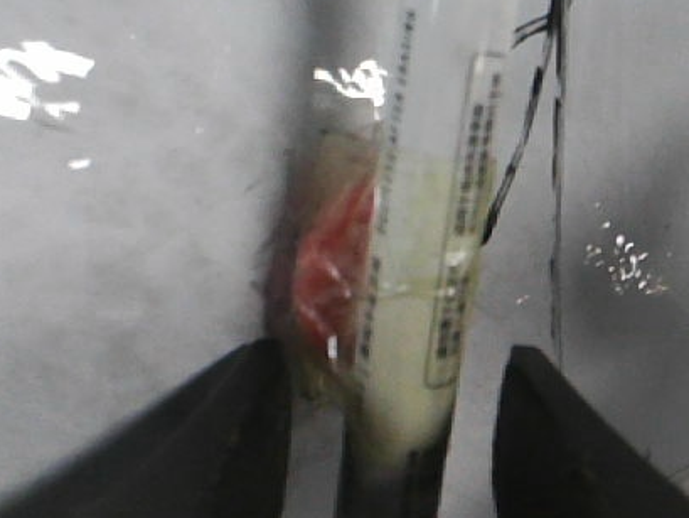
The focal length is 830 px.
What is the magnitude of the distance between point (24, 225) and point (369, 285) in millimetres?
43

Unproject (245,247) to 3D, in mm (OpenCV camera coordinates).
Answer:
(-14, -2, 123)

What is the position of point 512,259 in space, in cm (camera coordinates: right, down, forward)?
(3.3, 0.0, 16.2)

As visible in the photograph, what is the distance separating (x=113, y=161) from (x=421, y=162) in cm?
3.9

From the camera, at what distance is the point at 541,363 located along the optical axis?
10.9 cm

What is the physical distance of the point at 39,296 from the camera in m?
0.107

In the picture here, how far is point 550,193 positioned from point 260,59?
0.074 m

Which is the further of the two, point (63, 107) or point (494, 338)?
point (494, 338)

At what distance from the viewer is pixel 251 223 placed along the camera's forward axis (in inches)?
4.81

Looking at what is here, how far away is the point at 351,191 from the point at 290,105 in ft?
0.051

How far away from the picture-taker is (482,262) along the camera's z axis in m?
0.157

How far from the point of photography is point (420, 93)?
0.332ft

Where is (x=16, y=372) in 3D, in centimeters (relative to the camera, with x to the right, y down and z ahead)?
(-4.1, 1.4, 10.9)

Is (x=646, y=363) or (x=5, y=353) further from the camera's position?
(x=646, y=363)

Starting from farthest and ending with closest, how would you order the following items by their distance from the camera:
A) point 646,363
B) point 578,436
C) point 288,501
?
point 646,363 → point 288,501 → point 578,436

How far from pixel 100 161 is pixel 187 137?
0.039 feet

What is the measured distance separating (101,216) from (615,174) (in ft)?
0.371

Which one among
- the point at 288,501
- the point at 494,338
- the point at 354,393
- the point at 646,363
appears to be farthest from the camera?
the point at 646,363

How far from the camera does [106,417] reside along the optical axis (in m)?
0.118

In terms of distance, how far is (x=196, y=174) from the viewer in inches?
4.51

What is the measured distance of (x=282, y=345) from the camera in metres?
0.127

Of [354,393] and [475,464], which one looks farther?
[475,464]

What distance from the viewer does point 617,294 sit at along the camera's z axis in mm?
189
